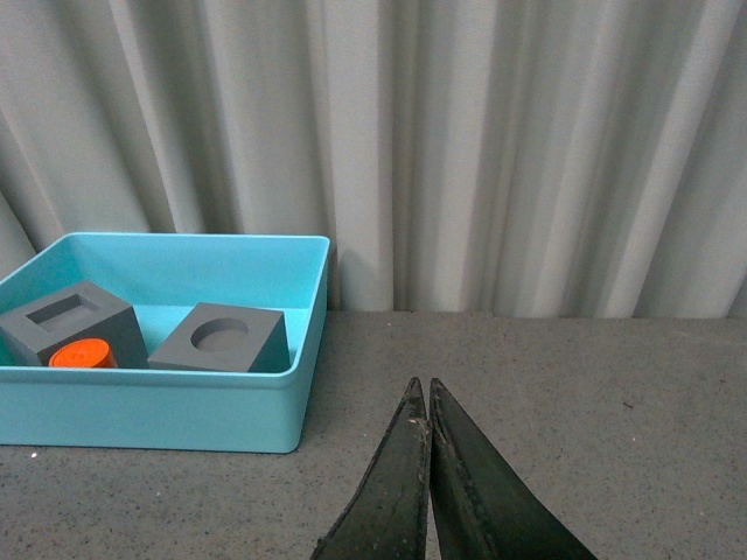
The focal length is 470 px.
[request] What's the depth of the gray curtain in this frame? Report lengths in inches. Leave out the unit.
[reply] 21
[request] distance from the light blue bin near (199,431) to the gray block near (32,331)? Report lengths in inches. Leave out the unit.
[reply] 7
